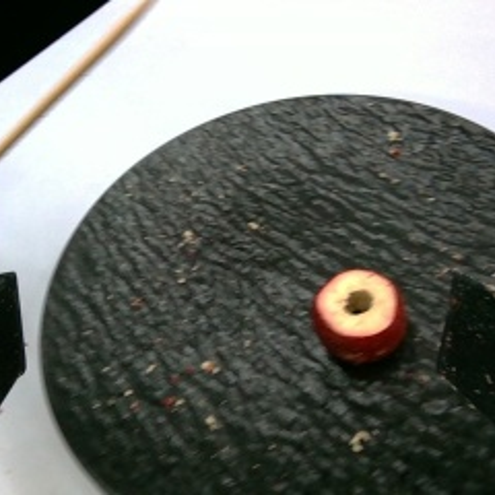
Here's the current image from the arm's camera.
nearer of the fruit @ x=357, y=310 and the black plate ... the fruit
the fruit @ x=357, y=310 - width ... 2.8 cm
the black plate @ x=316, y=186 → the fruit @ x=357, y=310 length ... 7.7 cm
